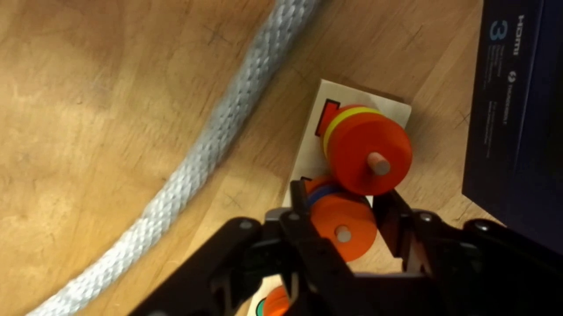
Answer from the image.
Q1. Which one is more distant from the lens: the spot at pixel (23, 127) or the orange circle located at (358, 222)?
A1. spot at pixel (23, 127)

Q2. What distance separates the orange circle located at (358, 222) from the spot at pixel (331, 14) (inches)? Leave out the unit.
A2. 4

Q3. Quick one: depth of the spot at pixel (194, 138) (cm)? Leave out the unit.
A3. 19

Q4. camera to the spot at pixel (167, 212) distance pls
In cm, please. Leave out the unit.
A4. 19

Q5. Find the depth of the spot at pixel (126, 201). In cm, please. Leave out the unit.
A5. 20

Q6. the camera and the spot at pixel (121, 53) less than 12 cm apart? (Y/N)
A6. N.

